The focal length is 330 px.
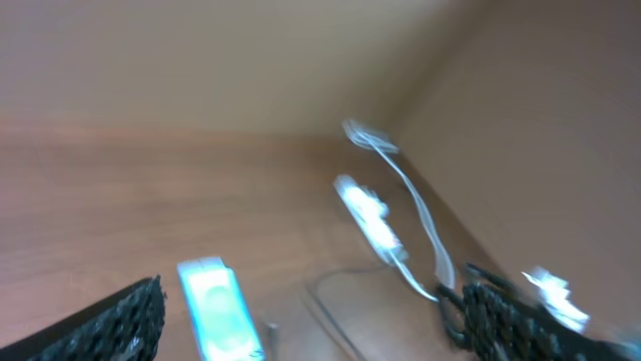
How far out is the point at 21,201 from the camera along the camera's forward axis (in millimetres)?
476

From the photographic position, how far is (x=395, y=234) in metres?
0.804

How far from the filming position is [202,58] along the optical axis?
2.082 feet

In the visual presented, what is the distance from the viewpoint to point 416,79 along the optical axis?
3.053ft

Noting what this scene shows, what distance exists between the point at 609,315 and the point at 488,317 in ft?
3.000

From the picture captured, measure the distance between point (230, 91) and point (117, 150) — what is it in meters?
0.255

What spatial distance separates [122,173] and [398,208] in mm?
669

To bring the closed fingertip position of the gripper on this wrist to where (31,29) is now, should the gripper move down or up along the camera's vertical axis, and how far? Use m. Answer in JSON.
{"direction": "up", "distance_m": 0.265}

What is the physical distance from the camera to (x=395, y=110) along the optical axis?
3.207 ft

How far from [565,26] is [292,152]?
75.7cm

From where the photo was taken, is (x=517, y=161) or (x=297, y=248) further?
(x=517, y=161)

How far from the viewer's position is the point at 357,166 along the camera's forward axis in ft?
3.254

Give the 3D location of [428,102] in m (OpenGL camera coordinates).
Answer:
(0.339, 0.250, -1.027)

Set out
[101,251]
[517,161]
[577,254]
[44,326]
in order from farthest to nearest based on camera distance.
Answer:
[517,161]
[577,254]
[101,251]
[44,326]

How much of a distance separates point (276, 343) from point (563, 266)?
28.79 inches

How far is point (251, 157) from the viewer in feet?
2.632

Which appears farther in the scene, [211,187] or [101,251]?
[211,187]

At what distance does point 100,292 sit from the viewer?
1.387ft

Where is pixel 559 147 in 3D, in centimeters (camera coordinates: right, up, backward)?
(59.3, 8.4, -80.0)

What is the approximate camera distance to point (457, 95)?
1012 mm

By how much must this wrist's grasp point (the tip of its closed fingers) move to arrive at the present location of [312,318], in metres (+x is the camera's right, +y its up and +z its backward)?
(-0.012, -0.188, -0.432)

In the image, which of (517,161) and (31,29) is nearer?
(31,29)

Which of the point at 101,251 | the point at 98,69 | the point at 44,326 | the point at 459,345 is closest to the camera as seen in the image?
the point at 44,326

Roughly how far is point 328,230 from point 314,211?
0.058 m

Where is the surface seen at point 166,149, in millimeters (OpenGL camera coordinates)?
(-332, 68, -695)

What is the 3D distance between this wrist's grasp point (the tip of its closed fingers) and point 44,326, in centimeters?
44.1

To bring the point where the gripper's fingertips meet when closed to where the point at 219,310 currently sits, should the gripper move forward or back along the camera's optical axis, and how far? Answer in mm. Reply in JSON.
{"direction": "forward", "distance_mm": 370}
